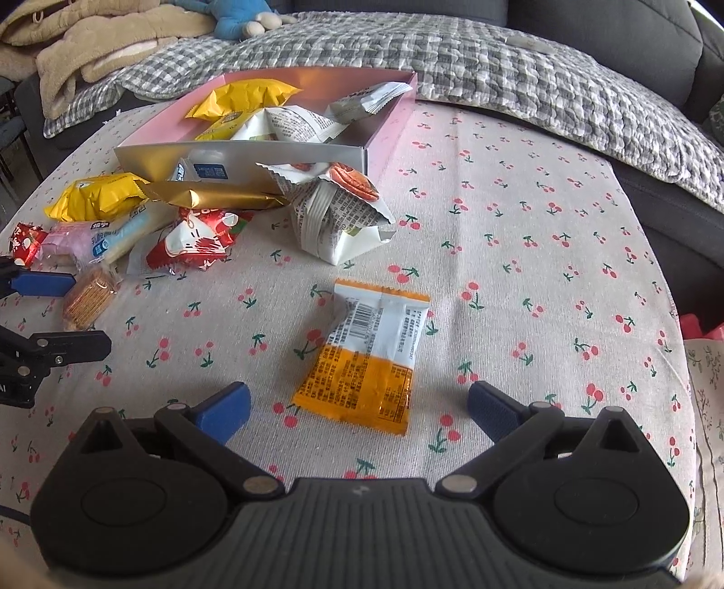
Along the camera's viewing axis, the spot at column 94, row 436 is 6cm out.
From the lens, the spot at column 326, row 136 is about 24cm away.
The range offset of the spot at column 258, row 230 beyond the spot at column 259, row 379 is 6cm.
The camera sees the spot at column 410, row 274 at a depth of 19cm.
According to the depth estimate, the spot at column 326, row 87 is 33cm from the camera.
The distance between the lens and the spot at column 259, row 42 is 39cm.
